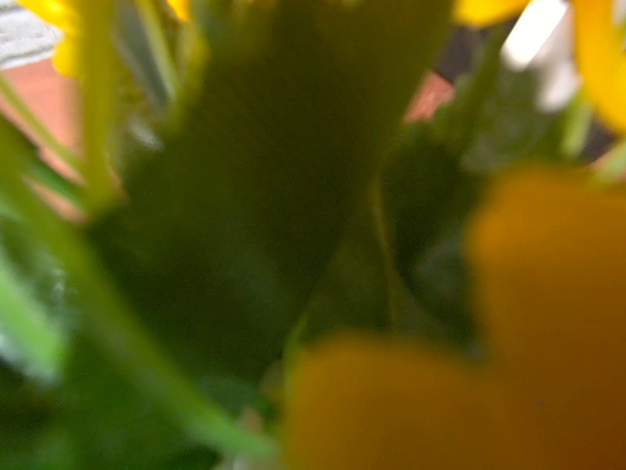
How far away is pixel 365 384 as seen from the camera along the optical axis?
51 millimetres

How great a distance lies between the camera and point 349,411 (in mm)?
49

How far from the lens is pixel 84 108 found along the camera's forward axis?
55mm

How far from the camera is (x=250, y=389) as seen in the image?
0.085 meters

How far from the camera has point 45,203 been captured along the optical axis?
0.038m

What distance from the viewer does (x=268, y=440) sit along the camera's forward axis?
0.065m
